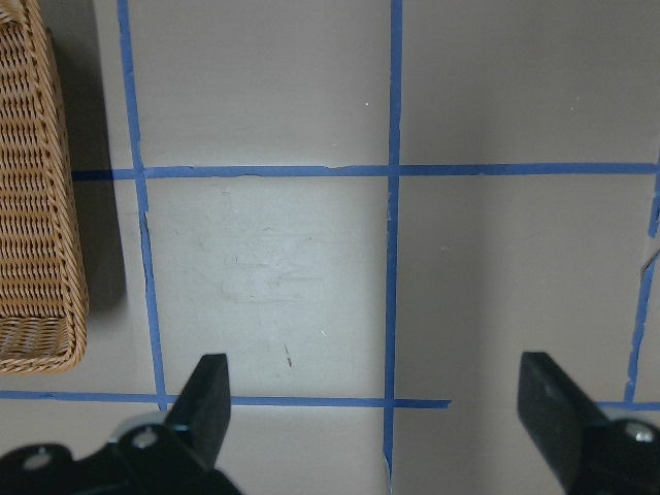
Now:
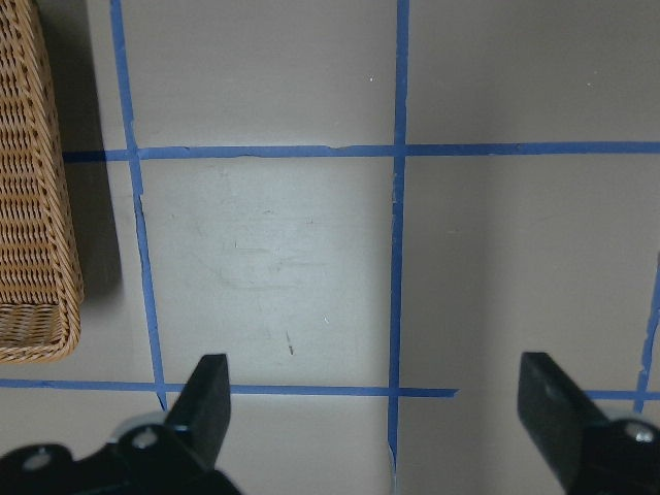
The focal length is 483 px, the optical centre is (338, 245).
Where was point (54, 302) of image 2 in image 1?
[60, 315]
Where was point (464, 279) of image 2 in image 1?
[456, 294]
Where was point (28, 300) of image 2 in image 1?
[35, 313]
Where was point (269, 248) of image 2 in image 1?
[269, 263]
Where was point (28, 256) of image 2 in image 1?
[36, 270]
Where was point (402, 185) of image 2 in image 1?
[397, 203]
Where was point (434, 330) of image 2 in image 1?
[428, 343]
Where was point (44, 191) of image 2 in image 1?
[55, 208]
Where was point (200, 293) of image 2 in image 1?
[202, 306]
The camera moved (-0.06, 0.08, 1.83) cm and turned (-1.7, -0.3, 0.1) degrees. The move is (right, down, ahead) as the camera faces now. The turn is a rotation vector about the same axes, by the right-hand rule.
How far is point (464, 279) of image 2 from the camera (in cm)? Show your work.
In image 1: (456, 294)
Lens distortion: small
Without the rotation = (456, 294) rotated by (1.7, 0.3, -0.1) degrees = (458, 279)
Disparity in x = 458 - 464 = -6 px, too small to triangulate
Depth ≈ 44.4 cm
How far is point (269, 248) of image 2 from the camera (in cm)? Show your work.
In image 1: (269, 263)
Lens distortion: small
Without the rotation = (269, 263) rotated by (1.7, 0.3, -0.1) degrees = (272, 249)
Disparity in x = 272 - 269 = 3 px, too small to triangulate
Depth ≈ 44.5 cm
